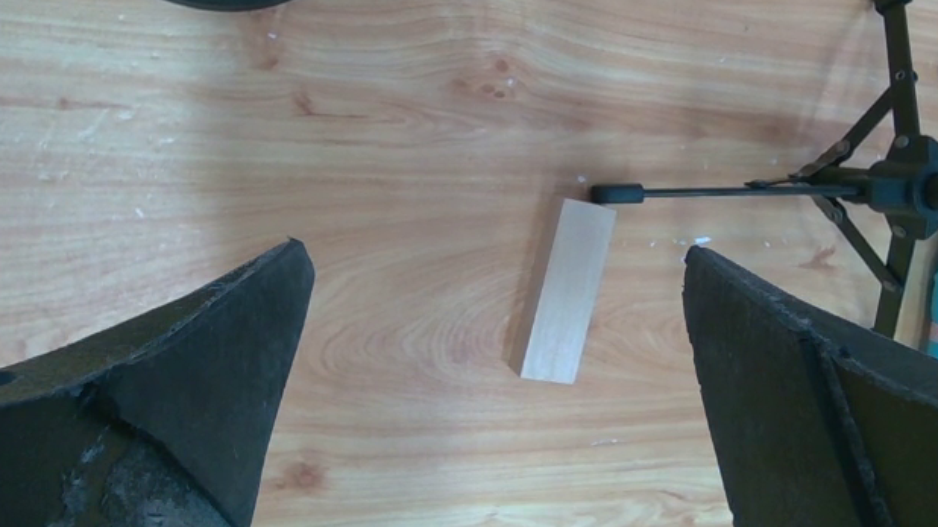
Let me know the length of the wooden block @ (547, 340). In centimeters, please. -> It comes to about 8 cm.
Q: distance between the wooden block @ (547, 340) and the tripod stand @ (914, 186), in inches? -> 6 in or so.
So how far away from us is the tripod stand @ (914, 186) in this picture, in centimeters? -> Around 25 cm.
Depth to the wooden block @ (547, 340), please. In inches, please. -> About 11 in from the camera.
